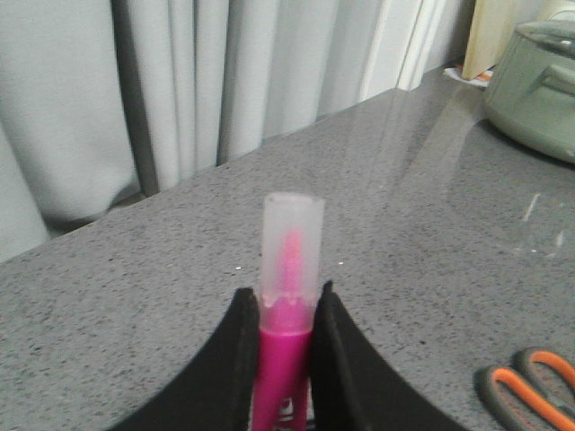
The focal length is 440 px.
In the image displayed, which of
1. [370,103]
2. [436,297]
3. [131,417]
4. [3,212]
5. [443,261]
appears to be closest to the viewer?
[131,417]

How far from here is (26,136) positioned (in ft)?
1.066

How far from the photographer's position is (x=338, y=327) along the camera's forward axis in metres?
0.093

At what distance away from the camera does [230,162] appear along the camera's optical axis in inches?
18.18

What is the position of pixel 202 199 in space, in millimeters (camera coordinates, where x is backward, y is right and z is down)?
(-397, -77, 2)

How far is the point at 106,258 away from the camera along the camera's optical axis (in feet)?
1.046

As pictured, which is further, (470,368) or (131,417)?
(470,368)

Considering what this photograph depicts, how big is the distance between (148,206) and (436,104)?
1.709 ft

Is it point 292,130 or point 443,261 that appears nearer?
point 443,261

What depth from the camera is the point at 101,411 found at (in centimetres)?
23.1

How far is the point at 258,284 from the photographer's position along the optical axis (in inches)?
12.74

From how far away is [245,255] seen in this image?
347mm

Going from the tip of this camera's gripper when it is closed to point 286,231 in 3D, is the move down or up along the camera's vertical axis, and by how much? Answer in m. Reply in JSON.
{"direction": "up", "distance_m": 0.025}

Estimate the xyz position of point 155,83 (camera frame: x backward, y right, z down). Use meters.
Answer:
(-0.368, -0.109, -0.094)

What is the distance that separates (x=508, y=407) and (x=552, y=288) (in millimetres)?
150

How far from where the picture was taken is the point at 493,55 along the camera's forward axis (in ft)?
3.008

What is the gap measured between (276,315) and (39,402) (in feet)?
0.636

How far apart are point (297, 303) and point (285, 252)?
0.012 metres

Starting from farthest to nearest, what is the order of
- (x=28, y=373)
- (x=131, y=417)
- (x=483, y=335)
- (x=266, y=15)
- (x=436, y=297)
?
(x=266, y=15), (x=436, y=297), (x=483, y=335), (x=28, y=373), (x=131, y=417)

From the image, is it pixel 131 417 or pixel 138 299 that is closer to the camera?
pixel 131 417

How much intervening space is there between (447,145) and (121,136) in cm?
41.3

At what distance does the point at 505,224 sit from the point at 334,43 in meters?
0.299

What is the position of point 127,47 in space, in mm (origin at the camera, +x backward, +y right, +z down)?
(-362, -130, -122)

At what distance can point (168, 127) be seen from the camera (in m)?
0.396

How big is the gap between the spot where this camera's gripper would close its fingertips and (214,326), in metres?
0.184

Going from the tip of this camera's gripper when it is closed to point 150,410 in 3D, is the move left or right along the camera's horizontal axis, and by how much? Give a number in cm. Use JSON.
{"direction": "left", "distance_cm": 1.9}

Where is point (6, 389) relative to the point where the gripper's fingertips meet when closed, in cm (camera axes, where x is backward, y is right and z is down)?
(-11.5, -14.6, 6.6)
